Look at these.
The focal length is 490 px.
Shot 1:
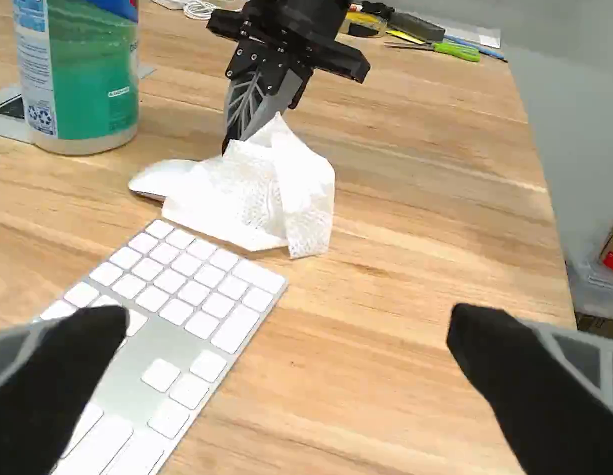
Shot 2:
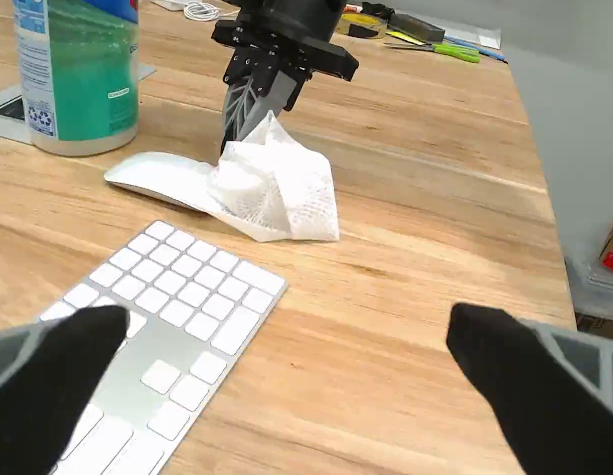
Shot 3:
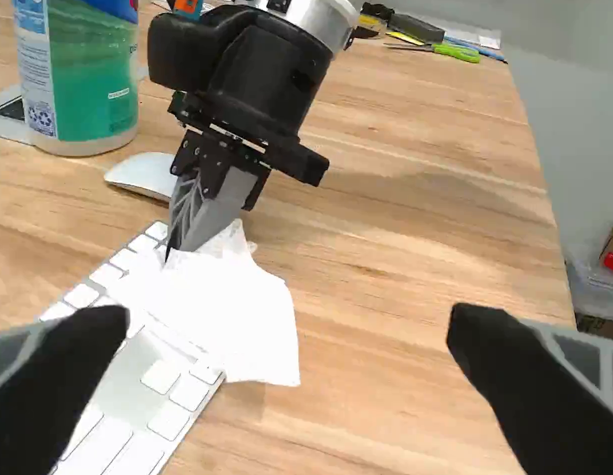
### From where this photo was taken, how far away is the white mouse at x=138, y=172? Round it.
40 centimetres

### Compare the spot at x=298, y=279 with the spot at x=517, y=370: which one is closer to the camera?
the spot at x=517, y=370

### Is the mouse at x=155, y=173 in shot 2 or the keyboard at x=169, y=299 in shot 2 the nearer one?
the keyboard

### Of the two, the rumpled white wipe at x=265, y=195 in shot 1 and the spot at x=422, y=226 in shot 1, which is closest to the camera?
the rumpled white wipe at x=265, y=195 in shot 1

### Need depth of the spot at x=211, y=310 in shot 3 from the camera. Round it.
31 centimetres

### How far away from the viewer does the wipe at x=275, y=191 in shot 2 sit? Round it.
36 centimetres

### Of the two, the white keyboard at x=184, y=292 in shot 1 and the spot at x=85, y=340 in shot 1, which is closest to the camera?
the spot at x=85, y=340 in shot 1

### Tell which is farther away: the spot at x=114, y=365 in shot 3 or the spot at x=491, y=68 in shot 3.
the spot at x=491, y=68 in shot 3

